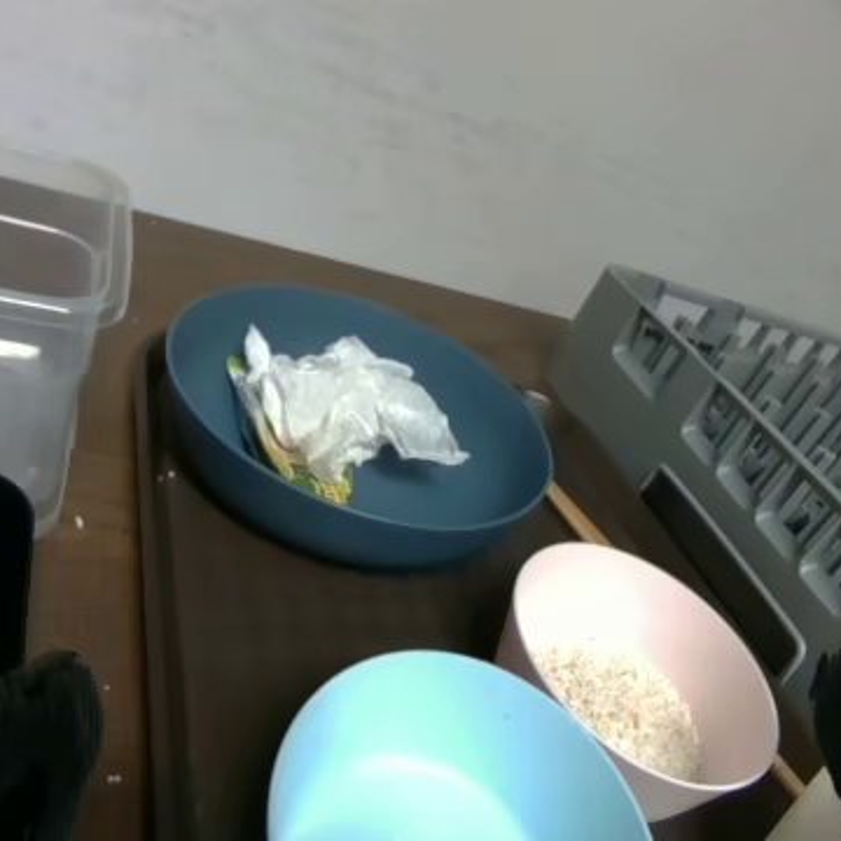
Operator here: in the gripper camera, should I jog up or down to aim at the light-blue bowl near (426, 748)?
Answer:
Down, in the camera frame.
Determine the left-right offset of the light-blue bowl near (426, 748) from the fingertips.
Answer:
Should be 0.008 m to the left.
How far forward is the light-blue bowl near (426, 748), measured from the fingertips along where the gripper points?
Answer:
That'd be 0.117 m.
